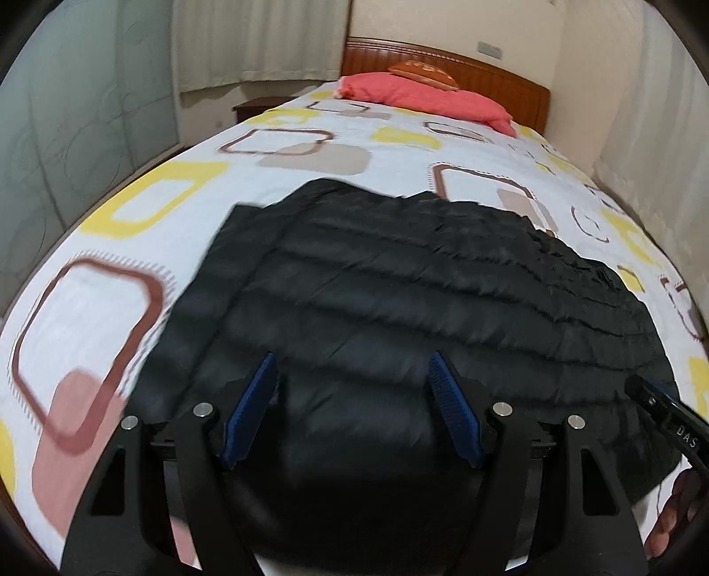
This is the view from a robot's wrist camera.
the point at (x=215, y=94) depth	1459 mm
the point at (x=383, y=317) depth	157 mm
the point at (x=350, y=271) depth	175 mm
